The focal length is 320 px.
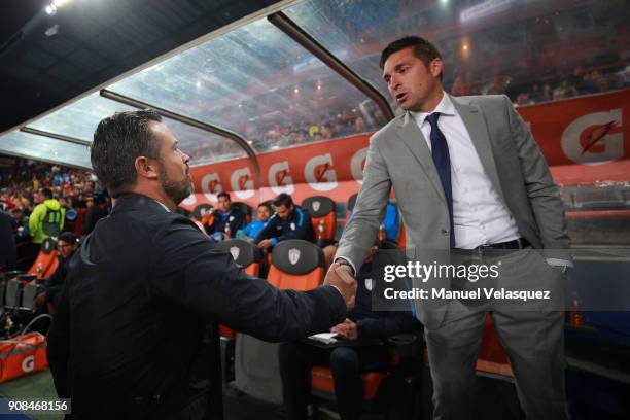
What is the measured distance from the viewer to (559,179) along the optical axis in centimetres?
386

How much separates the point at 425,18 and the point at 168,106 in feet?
13.0

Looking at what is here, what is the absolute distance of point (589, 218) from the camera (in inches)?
142

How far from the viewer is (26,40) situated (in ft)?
21.4

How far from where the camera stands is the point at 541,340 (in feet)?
3.93

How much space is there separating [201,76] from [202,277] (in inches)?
152

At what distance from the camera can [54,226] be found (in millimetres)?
6996

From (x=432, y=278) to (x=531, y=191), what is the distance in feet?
1.85

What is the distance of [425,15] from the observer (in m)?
2.84

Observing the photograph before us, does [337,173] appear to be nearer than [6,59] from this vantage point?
Yes

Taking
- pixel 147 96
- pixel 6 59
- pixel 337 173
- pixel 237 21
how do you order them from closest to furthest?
pixel 237 21 < pixel 147 96 < pixel 337 173 < pixel 6 59

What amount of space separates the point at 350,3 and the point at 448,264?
2466 millimetres

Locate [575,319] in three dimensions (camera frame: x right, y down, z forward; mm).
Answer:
(1948, 818, 2387)

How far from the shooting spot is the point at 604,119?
3.54m

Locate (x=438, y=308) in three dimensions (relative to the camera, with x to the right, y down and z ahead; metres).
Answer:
(0.51, 0.41, 1.33)

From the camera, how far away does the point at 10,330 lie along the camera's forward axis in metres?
4.21

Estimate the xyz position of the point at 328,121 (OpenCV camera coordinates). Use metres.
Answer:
(0.23, -1.45, 5.27)

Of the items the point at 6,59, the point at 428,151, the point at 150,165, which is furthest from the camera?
the point at 6,59

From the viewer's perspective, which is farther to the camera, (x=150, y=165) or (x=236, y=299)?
(x=150, y=165)

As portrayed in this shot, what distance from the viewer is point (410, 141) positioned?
4.78 ft

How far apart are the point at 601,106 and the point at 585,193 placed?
0.96 m

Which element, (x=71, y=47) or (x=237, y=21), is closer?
(x=237, y=21)

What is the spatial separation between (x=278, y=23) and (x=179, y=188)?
7.61 ft
